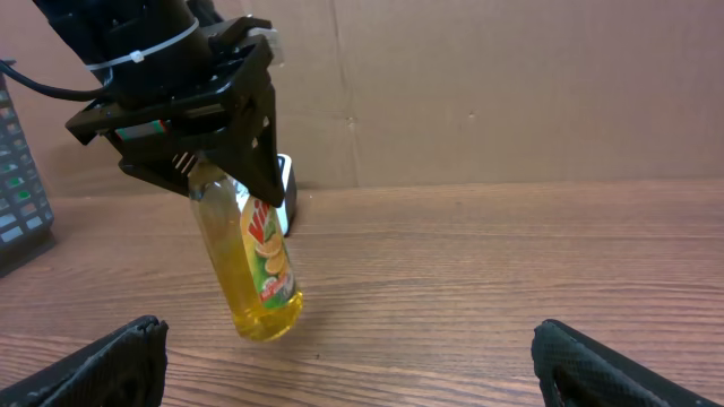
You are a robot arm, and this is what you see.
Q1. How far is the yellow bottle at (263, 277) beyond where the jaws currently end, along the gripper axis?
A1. About 13.5 cm

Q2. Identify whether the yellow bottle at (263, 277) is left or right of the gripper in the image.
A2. Left

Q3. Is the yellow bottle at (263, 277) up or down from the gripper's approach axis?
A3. Down

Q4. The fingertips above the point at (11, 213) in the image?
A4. No

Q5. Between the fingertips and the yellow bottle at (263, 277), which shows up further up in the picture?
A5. The yellow bottle at (263, 277)

